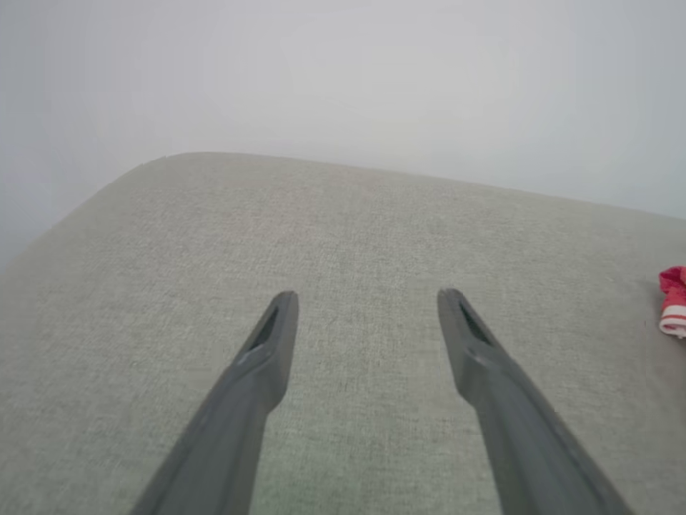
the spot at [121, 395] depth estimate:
178 mm
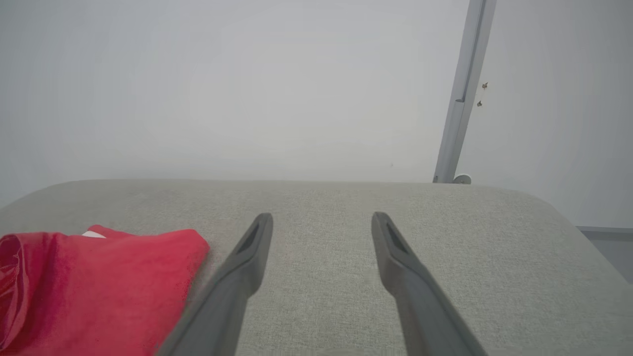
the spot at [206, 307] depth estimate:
64 mm
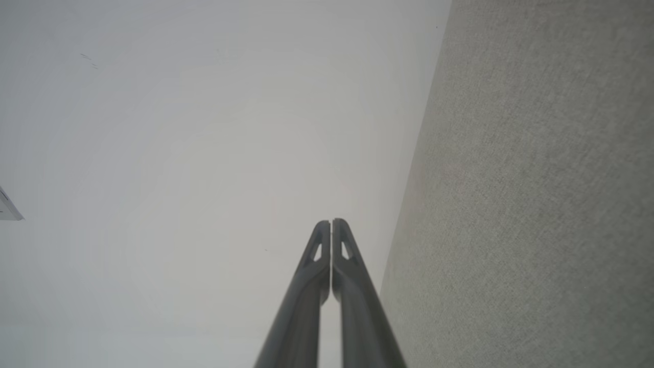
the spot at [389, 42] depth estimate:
458 mm
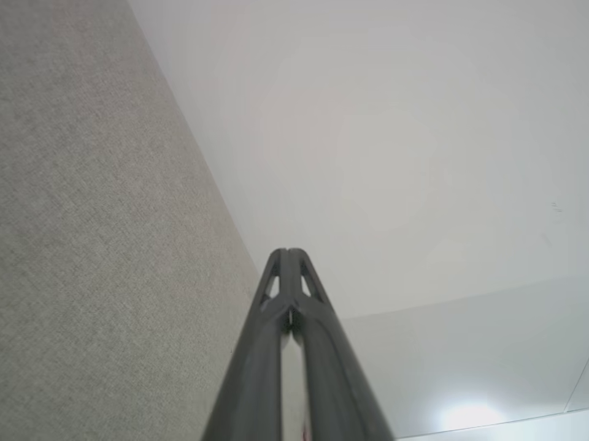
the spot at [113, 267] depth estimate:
201 mm
